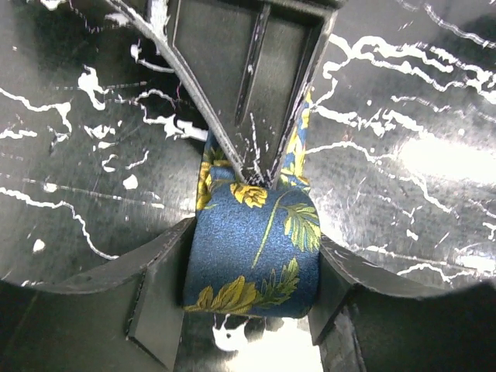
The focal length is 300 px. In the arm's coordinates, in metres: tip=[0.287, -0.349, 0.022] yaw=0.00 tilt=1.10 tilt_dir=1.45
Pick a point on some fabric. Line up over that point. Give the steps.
Fabric: pixel (253, 265)
Where the gripper would land: (245, 228)
Error right in the image ≈ -0.006 m, after correcting for the viewing angle (in raw pixels, the point is right of the landing spot)
Error up in the image ≈ -0.017 m
Image right, in the arm's axes = (cos(yaw), sin(yaw)) = (cos(0.00), sin(0.00)) = (1.000, 0.000)
Image up, in the arm's axes = (-sin(yaw), cos(yaw)) = (0.000, 1.000)
Move = error right × image right + error up × image up = -0.006 × (1.000, 0.000) + (-0.017) × (0.000, 1.000) = (-0.006, -0.017) m
New position = tip + move = (0.287, -0.349) + (-0.006, -0.017) = (0.281, -0.366) m
Distance to move = √((-0.006)² + (-0.017)²) = 0.018 m
Lined up already (within 0.02 m)? 0.018 < 0.02, so yes
